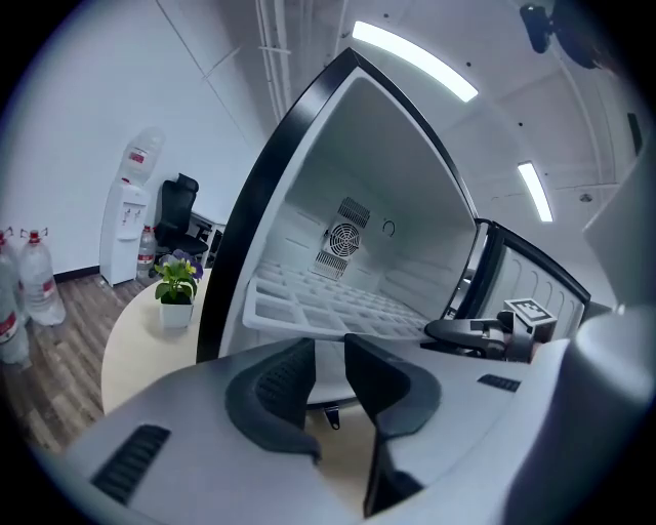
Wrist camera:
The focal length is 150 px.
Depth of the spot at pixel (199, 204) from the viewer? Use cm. Approximately 181.9 cm
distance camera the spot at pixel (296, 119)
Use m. Approximately 0.090 m
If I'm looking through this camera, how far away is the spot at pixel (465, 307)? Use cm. Approximately 24.6 cm
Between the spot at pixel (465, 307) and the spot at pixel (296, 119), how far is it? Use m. Approximately 0.394 m
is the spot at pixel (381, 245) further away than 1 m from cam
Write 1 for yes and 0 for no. 0
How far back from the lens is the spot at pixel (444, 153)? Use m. Approximately 0.162 m
